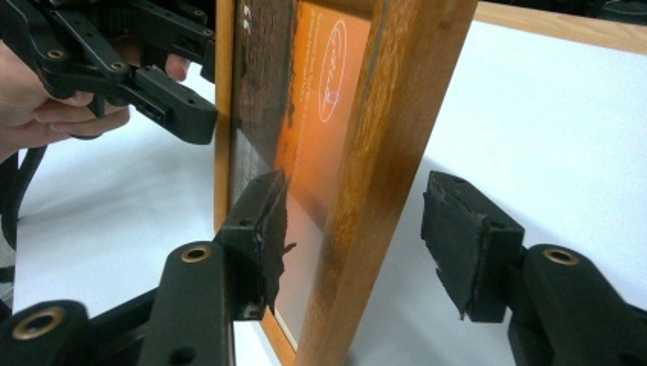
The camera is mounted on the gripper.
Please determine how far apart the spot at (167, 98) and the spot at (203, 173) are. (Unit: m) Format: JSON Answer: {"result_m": 0.150}
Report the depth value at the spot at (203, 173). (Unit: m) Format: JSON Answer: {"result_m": 0.294}
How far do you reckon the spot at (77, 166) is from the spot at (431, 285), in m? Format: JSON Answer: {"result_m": 0.370}
